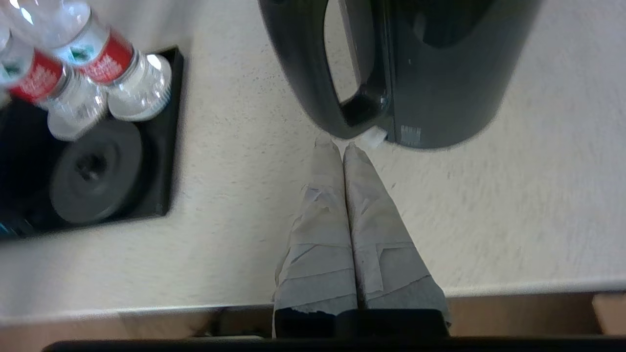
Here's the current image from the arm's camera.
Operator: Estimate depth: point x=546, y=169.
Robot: About 10 inches
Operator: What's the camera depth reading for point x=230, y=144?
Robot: About 14 inches
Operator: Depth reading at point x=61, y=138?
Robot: About 17 inches
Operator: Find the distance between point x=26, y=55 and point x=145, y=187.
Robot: About 8 inches
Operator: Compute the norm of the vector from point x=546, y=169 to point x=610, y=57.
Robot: About 5 inches
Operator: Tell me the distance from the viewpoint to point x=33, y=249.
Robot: About 16 inches
